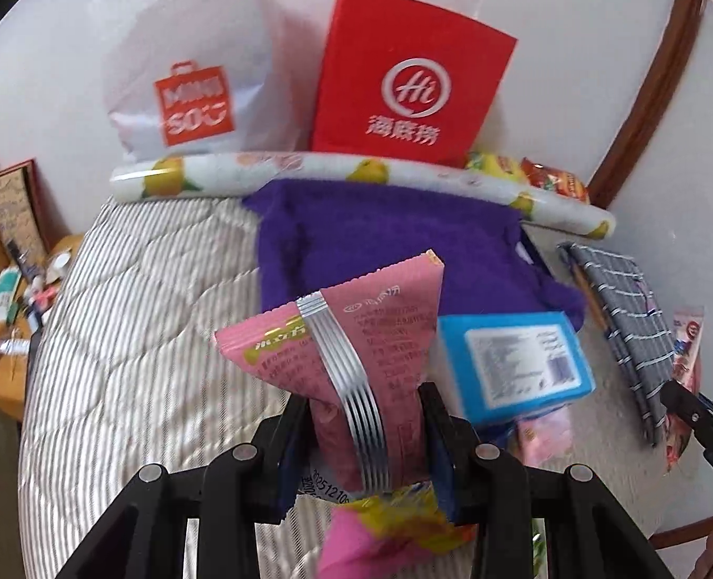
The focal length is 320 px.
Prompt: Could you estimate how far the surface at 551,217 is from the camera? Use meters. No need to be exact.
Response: Roughly 0.47m from the viewpoint.

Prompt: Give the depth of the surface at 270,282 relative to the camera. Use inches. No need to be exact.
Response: Maybe 10in.

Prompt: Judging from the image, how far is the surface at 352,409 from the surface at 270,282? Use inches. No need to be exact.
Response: Roughly 7in in a straight line.

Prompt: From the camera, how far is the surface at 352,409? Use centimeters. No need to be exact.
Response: Maybe 8cm.

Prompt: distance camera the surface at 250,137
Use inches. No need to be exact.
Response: That's 13in.

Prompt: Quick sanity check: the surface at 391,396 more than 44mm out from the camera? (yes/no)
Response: yes

